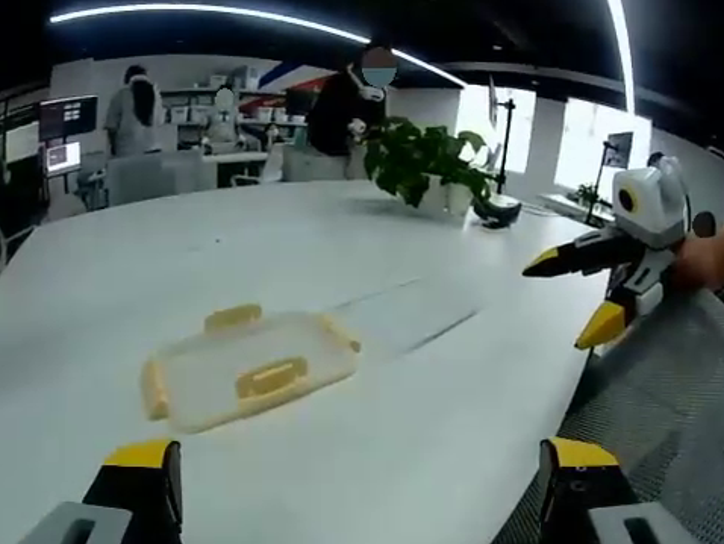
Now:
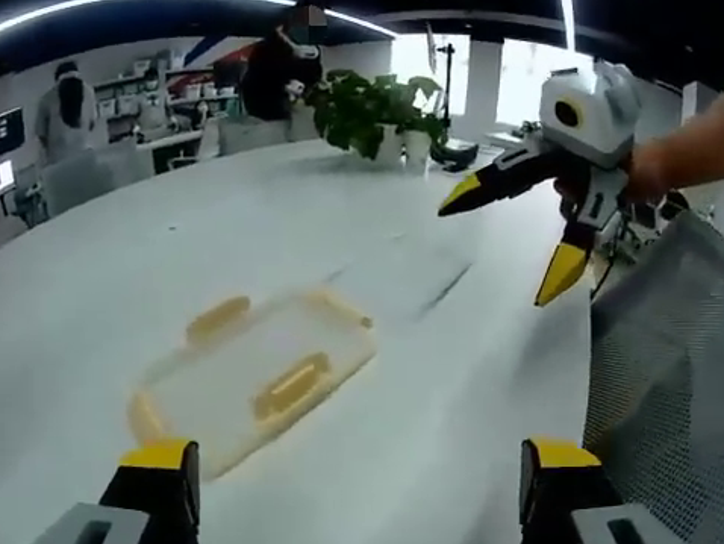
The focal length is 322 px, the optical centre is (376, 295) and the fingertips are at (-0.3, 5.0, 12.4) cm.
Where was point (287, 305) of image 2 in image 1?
[294, 322]
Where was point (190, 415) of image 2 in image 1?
[189, 385]
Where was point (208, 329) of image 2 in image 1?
[222, 323]
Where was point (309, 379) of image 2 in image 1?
[287, 375]
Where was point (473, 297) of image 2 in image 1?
[466, 341]
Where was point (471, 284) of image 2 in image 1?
[468, 330]
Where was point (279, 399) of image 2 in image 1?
[258, 384]
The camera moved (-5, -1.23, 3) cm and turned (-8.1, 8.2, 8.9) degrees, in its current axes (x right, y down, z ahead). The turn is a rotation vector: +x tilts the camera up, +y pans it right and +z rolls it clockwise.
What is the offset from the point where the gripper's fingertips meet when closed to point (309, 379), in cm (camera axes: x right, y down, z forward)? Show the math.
Same point in image 1: (287, 375)
Lens distortion: small
With the camera's turn undone = (287, 375) rotated by (8.1, -8.2, -8.9) degrees = (249, 347)
Disparity in x = 249 - 309 = -60 px
Pixels from centre = 249 - 376 = -127 px
Depth = (focal length · move right - pixels from centre · move ahead) / disparity = (322 · (-5) - (-127) · 3) / (-60) = (-1610 - (-381)) / (-60) = -1229 / (-60) = 20.5 cm
Right of the camera ≈ -4.4 cm
Down from the camera ≈ 5.6 cm
Offset = (right, down, depth) - fingertips = (-4.4, 5.6, 20.5) - (-0.3, 5.0, 12.4) = (-4.1, 0.6, 8.1) cm
Between the fingers? no
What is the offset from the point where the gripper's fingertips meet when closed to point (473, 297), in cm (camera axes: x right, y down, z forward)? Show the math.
Same point in image 1: (466, 341)
Lens distortion: small
With the camera's turn undone = (466, 341) rotated by (8.1, -8.2, -8.9) degrees = (420, 284)
Disparity in x = 420 - 473 = -53 px
Pixels from centre = 420 - 376 = 44 px
Depth = (focal length · move right - pixels from centre · move ahead) / disparity = (322 · (-5) - 44 · 3) / (-53) = (-1610 - 132) / (-53) = -1742 / (-53) = 32.9 cm
Right of the camera ≈ 10.1 cm
Down from the camera ≈ 0.2 cm
Offset = (right, down, depth) - fingertips = (10.1, 0.2, 32.9) - (-0.3, 5.0, 12.4) = (10.4, -4.8, 20.5) cm
Between the fingers? no
